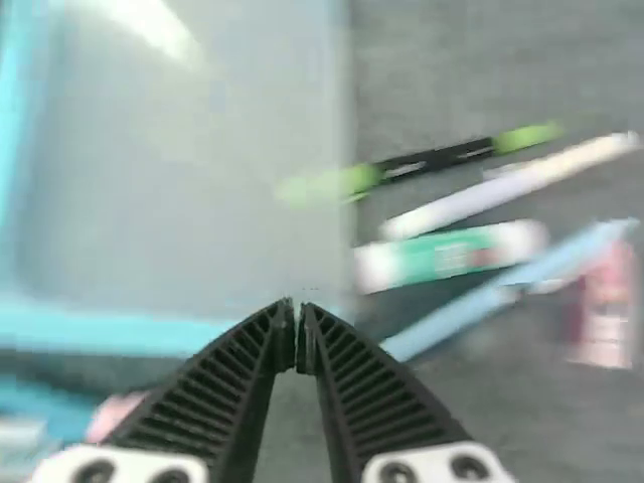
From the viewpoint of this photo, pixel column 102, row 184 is 18.6 cm away.
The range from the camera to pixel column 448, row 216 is 21.2 cm.
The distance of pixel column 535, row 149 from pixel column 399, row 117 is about 7.4 cm.
